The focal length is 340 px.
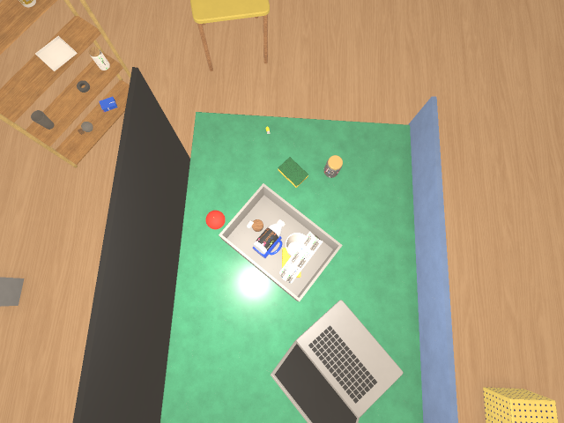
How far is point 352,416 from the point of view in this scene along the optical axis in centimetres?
122.2

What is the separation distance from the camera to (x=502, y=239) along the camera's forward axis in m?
2.17

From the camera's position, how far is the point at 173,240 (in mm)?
1805

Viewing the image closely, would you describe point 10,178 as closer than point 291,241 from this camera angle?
No

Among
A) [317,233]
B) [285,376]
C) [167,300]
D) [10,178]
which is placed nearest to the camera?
[285,376]

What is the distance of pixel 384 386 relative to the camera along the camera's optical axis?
1270 mm

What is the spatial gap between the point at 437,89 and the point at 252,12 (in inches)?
53.65

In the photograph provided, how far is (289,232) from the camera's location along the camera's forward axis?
4.587 feet

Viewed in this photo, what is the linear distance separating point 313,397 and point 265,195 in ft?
2.48

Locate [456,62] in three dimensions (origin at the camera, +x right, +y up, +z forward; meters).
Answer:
(1.252, 1.069, 2.461)

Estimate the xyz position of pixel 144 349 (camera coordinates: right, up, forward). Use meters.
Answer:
(-0.585, -0.585, 1.458)

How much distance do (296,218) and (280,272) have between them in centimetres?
24.0

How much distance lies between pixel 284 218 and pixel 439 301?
0.65 m

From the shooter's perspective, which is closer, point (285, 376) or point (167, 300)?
point (285, 376)

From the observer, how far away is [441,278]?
1185 millimetres

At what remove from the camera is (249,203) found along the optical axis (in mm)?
1306

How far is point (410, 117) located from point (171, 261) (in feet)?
5.88

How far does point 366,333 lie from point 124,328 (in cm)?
89.4

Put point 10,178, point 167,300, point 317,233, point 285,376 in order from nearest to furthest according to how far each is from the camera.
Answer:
point 285,376, point 317,233, point 167,300, point 10,178

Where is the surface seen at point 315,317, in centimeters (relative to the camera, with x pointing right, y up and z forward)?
(12.8, -41.0, 132.8)

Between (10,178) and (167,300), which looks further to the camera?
(10,178)

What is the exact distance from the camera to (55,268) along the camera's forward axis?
79.60 inches

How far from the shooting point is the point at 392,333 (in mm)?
1326
